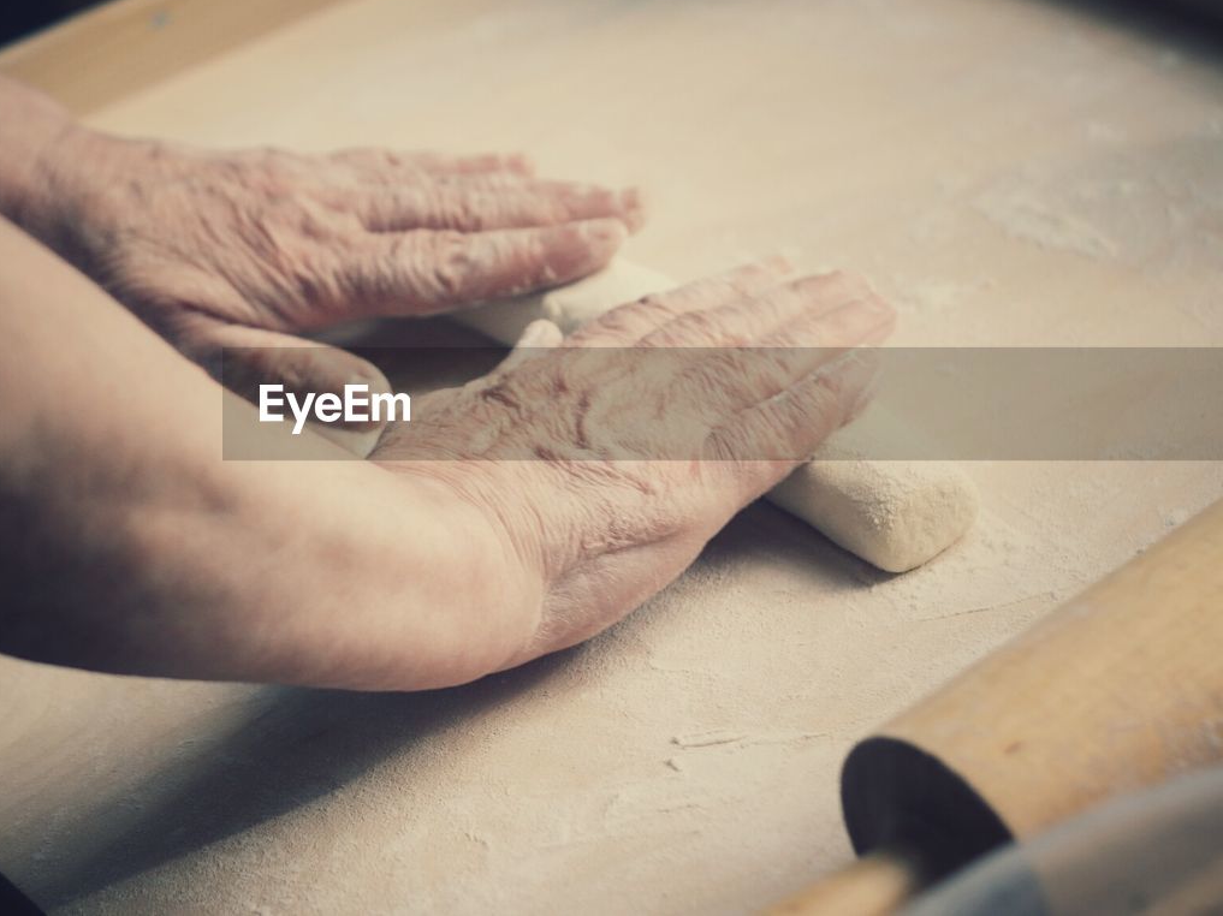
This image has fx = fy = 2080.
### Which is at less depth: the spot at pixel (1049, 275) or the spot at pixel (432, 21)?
From the camera's viewpoint, the closer of the spot at pixel (1049, 275) and the spot at pixel (432, 21) is the spot at pixel (1049, 275).

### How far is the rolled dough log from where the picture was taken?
The rolled dough log is at a depth of 24.0 inches.

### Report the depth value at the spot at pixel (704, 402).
The spot at pixel (704, 402) sits 24.2 inches from the camera.

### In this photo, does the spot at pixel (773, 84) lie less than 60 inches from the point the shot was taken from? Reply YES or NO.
YES

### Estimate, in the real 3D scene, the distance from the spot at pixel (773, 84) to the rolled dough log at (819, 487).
As the crow flies, the spot at pixel (773, 84) to the rolled dough log at (819, 487) is 9.7 inches.

